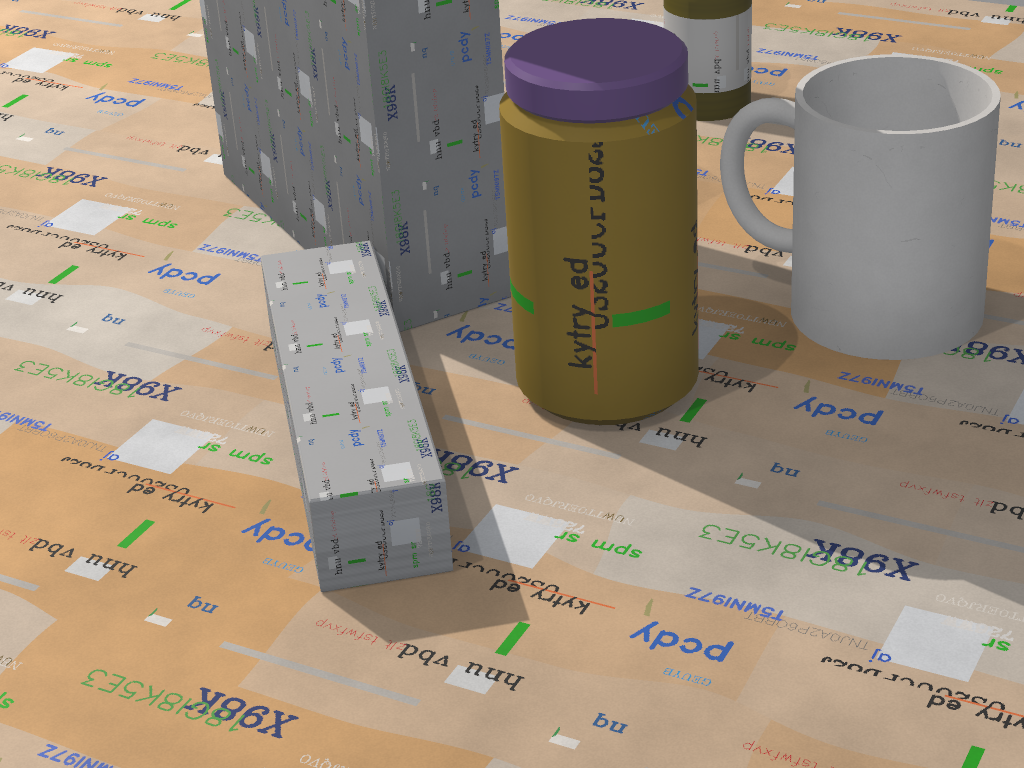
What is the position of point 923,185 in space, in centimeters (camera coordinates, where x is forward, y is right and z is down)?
(75.2, 15.5, -7.5)

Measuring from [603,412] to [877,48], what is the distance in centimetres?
40.2

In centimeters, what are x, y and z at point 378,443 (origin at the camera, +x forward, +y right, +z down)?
(68.8, -4.6, 2.0)

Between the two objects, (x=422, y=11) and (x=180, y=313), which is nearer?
(x=422, y=11)

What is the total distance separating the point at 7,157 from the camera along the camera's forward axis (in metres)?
1.008

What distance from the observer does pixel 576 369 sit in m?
0.745

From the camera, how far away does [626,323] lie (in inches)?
28.85

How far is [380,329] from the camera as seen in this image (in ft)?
2.483

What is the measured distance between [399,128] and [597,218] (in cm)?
11.6

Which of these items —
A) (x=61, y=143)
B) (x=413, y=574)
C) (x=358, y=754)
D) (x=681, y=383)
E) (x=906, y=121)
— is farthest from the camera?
(x=61, y=143)

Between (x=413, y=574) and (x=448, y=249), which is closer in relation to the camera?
(x=413, y=574)

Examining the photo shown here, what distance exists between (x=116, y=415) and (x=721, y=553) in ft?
0.830

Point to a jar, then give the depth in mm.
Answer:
[601, 218], 710 mm

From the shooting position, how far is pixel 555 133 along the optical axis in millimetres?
699

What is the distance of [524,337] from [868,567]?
162mm

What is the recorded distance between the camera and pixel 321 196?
0.861m

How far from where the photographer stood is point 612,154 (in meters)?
0.697

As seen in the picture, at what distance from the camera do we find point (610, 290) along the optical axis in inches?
28.54
